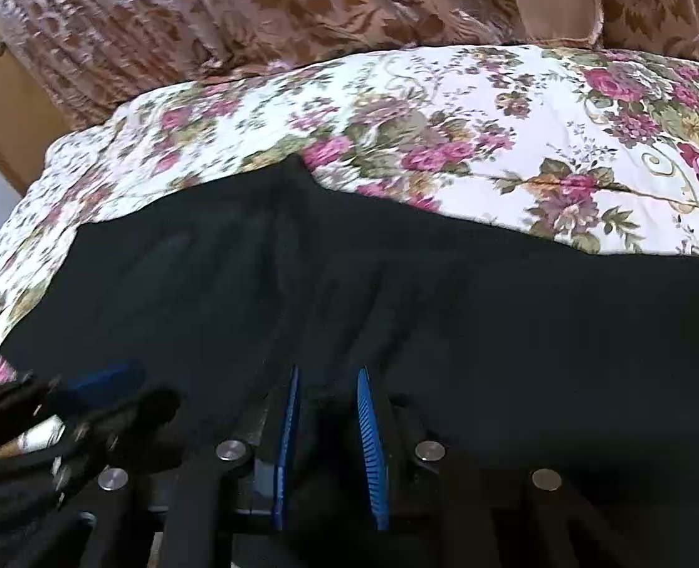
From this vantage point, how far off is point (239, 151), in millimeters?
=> Approx. 382 millimeters
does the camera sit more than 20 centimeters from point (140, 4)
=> Yes
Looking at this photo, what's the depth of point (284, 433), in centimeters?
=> Approx. 9.2 centimeters
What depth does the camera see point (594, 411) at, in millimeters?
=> Approx. 113 millimeters
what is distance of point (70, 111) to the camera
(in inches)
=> Approx. 27.5 inches
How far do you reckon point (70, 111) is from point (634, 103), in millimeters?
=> Approx. 1082 millimeters
